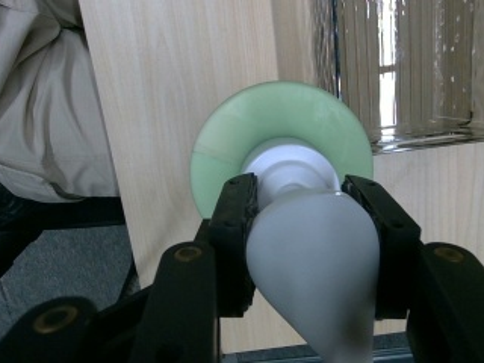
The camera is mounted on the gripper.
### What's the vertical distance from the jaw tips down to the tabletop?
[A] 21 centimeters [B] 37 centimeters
[A] 21 centimeters

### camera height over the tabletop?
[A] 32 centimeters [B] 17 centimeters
[A] 32 centimeters

